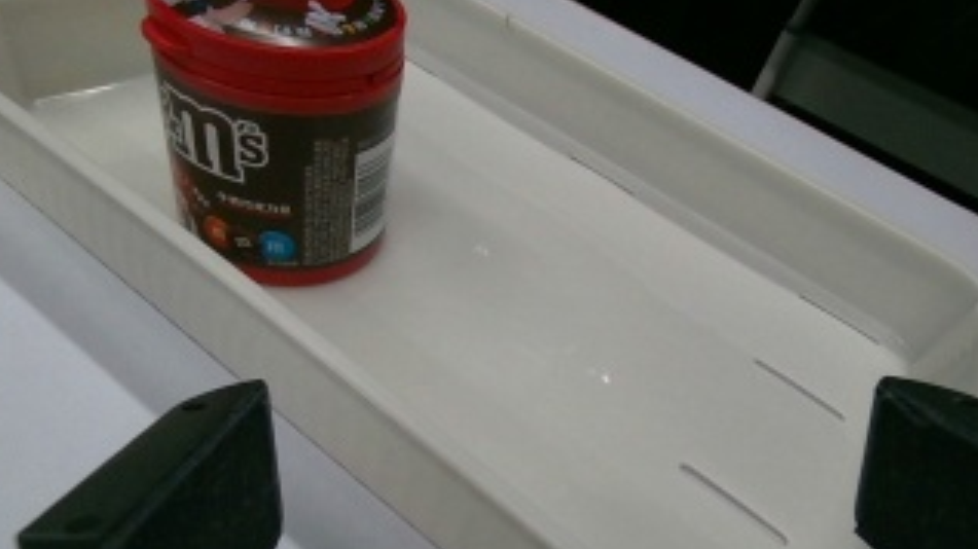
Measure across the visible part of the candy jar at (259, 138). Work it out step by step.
Actual span: about 5.9 cm
Endpoints: (168, 138), (393, 138)
Apparent span = 393 - 168 = 225 px
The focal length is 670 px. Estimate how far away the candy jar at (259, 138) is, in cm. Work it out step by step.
Depth = focal length * actual span / apparent span = 670 * 5.9 / 225 = 17.6 cm
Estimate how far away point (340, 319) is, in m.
0.204
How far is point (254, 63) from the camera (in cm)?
15.5
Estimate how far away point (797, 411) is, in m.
0.228
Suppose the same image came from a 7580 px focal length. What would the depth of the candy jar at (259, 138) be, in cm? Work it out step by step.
Depth = focal length * actual span / apparent span = 7580 * 5.9 / 225 = 198.8 cm
